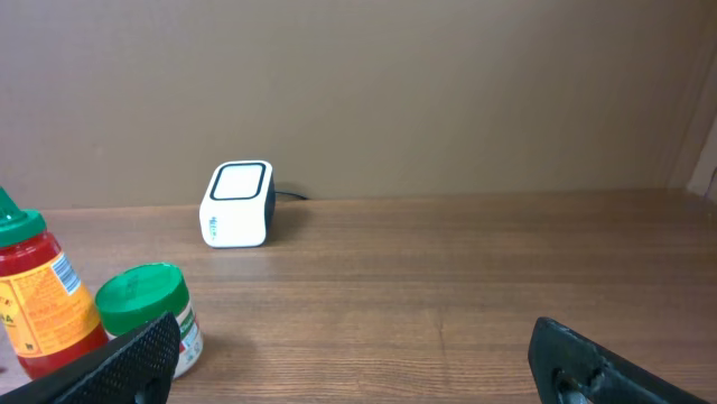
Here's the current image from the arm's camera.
The left/right displacement of the sauce bottle relative to the tool tip is 232 mm to the left.
The left/right displacement of the round green-lidded jar relative to the tool tip is 168 mm to the left.
In the pointing direction, the distance still to close between the jaws and the sauce bottle is 139 mm.
To be level with the round green-lidded jar, the gripper must still advance 159 mm.
